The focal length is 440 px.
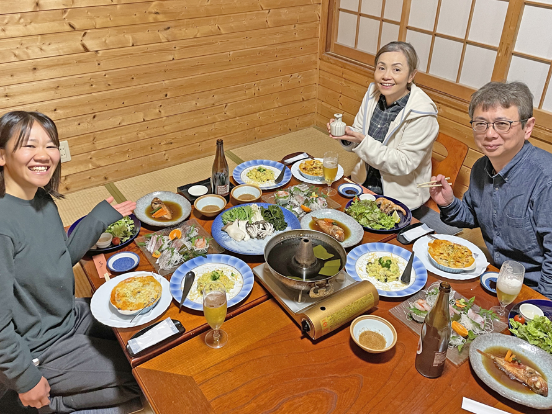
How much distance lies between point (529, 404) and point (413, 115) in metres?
1.70

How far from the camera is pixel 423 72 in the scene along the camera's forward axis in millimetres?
3853

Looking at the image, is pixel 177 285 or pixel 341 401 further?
pixel 177 285

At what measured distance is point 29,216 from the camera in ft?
5.34

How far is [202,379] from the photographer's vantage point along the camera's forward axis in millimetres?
1349

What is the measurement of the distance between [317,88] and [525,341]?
400cm

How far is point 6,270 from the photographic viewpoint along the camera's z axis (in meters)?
1.51

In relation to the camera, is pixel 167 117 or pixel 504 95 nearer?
pixel 504 95

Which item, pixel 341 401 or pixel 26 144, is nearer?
pixel 341 401

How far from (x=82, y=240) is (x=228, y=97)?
2836 mm

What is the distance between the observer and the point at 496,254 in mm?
2015

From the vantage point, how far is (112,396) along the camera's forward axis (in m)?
1.69

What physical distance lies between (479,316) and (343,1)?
3855 millimetres

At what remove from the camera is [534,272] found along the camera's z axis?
1897 millimetres

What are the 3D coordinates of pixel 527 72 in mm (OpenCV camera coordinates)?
(1824, -972, 3152)

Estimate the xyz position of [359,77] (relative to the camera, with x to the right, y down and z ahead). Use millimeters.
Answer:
(839, -1298, 4385)

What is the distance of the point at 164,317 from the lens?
1.56 metres

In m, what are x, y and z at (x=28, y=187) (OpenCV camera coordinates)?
(-0.91, -0.07, 1.63)

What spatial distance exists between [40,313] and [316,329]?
106 centimetres

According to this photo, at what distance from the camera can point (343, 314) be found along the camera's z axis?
57.8 inches

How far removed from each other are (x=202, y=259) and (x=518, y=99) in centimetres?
144

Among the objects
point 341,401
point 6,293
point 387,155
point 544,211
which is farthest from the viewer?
point 387,155

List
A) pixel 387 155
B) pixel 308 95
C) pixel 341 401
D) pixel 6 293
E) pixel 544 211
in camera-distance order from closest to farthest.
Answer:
pixel 341 401 < pixel 6 293 < pixel 544 211 < pixel 387 155 < pixel 308 95
